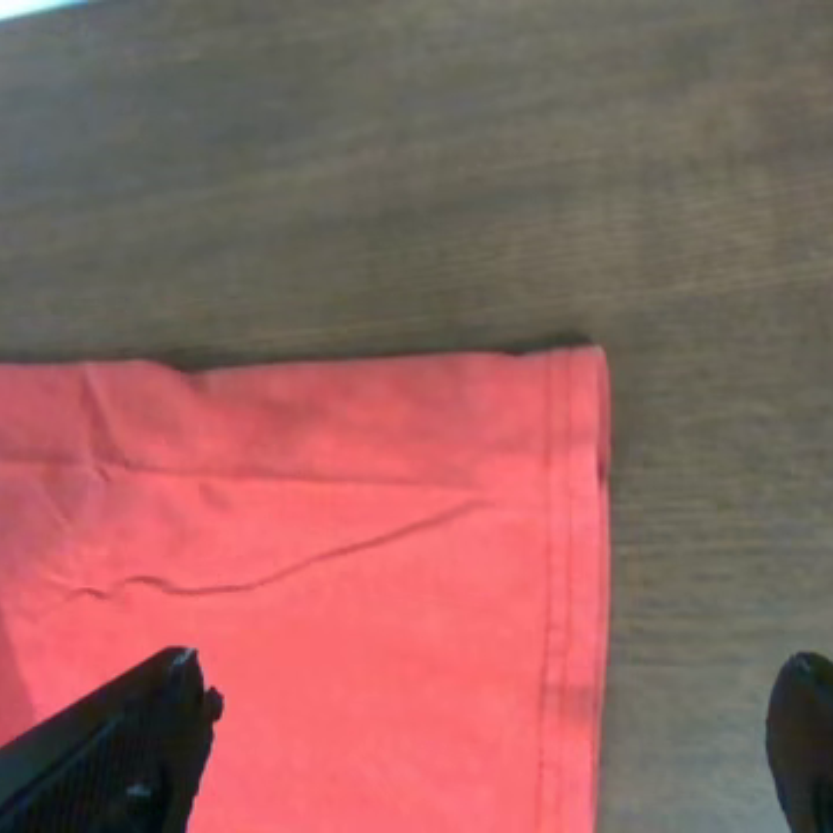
From the hand's current position, the fabric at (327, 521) is to the left.
Moving straight along its axis, the tool tip reaches the level of the fabric after 0.123 m.
